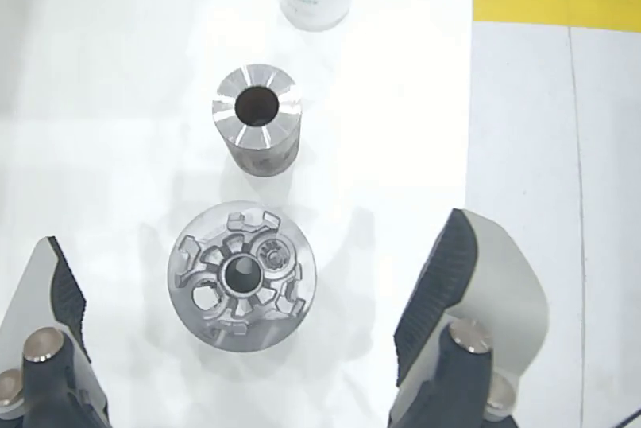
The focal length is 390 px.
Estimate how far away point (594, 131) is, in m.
0.803
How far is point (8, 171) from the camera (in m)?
0.225
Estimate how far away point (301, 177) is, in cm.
20.8
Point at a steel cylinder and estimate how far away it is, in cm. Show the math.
Position in the image: (256, 117)
Edge pixels: (213, 116), (300, 123)
Size in pixels = sqrt((300 - 213)**2 + (123 - 116)**2) = 87 px
True size ~ 3.7 cm
Distance from the camera = focal length * true size / size in pixels = 390 * 3.7 / 87 = 16.6 cm
